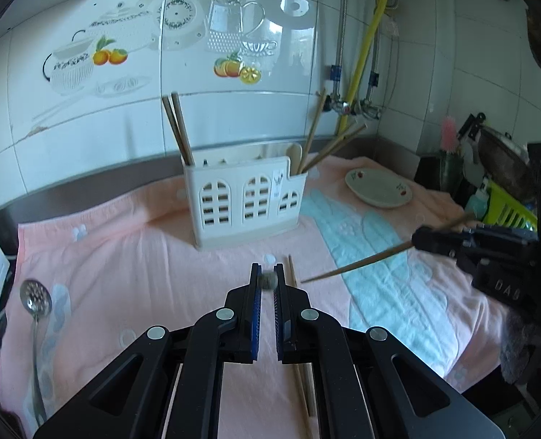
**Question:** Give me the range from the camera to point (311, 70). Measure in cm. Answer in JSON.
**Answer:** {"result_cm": 42.8}

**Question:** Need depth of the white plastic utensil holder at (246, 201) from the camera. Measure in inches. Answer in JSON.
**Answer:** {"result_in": 12.8}

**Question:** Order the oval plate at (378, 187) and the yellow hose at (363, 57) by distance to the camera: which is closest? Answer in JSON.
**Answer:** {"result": "yellow hose"}

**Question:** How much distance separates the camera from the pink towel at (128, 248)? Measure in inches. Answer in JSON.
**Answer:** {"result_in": 12.6}

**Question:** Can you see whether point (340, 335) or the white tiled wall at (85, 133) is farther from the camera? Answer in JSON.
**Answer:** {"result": "white tiled wall at (85, 133)"}

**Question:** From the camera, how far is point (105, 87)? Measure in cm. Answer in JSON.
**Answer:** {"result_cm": 24.7}

